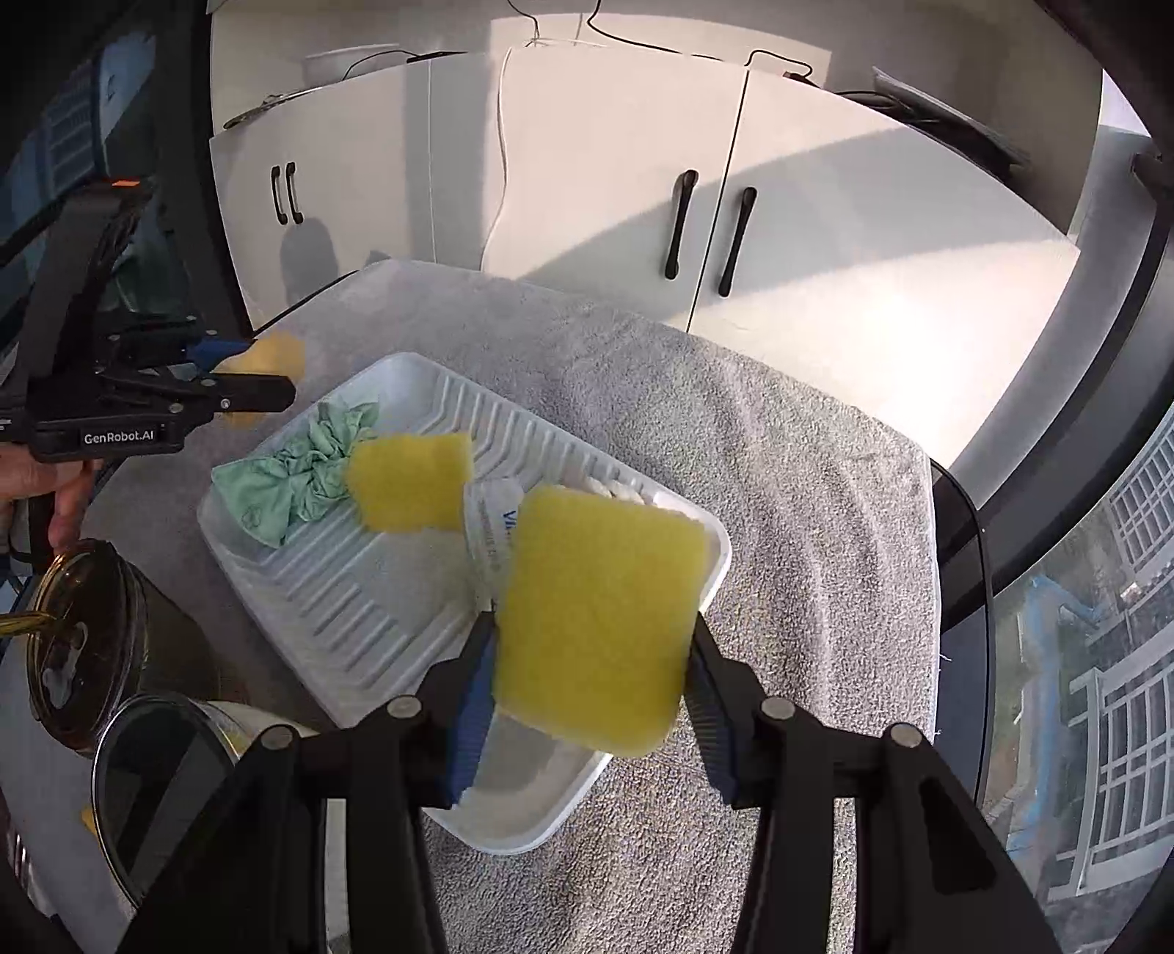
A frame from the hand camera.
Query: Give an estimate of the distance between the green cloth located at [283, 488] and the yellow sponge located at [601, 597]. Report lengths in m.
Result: Roughly 0.21 m
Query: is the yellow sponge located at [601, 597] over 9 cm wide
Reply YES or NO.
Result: NO
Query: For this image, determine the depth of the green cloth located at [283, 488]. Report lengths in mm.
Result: Roughly 212 mm
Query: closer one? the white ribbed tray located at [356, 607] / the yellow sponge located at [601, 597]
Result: The yellow sponge
